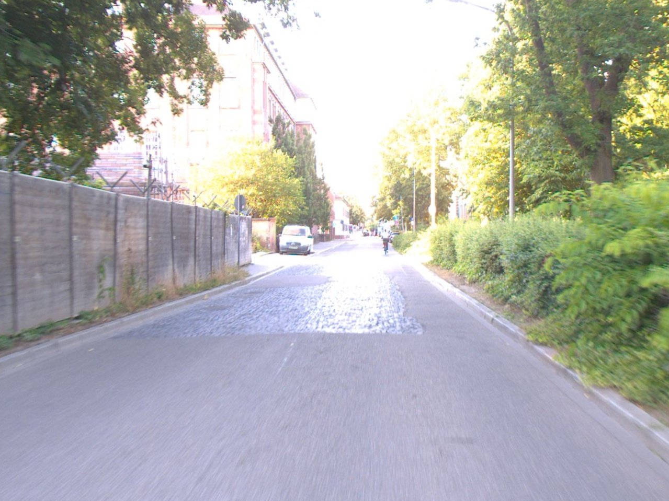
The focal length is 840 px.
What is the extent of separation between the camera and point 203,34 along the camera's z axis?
19414 mm

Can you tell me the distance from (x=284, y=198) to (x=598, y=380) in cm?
5289

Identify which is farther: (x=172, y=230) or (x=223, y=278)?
(x=223, y=278)

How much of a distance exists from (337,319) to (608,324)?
7580 mm

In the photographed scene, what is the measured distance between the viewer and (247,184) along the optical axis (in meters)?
58.8

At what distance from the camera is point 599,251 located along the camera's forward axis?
9.17m

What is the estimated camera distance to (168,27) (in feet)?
57.7

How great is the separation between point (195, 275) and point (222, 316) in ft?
17.8

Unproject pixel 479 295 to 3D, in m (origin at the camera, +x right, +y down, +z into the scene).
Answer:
(3.56, 1.07, 20.60)

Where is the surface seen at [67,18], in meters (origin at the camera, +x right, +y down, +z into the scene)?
(-5.01, -4.17, 16.25)

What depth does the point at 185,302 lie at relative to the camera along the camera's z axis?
2061 cm

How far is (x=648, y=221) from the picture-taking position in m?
8.06

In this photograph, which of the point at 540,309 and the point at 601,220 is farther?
the point at 540,309

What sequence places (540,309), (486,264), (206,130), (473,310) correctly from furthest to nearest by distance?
(206,130)
(486,264)
(473,310)
(540,309)

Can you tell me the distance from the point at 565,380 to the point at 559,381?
64 millimetres

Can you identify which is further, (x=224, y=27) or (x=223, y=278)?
(x=223, y=278)

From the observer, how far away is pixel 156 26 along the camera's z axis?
17419mm

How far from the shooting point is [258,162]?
59665 millimetres

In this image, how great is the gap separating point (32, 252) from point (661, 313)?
27.9ft

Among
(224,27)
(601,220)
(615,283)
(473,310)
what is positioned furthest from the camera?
(473,310)

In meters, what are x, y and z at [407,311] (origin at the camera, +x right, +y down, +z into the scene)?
(1.52, 1.22, 17.66)

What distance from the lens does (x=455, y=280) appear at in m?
28.2

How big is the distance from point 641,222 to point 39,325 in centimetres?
843
